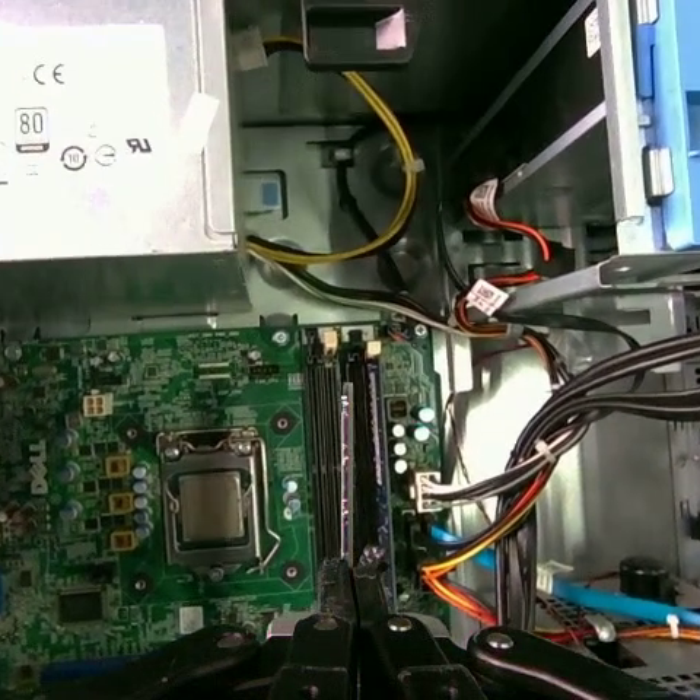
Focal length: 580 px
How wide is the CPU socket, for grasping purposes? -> About 49 millimeters
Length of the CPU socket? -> About 71 millimeters
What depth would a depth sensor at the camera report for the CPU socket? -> About 284 millimeters
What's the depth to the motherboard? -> About 288 millimeters
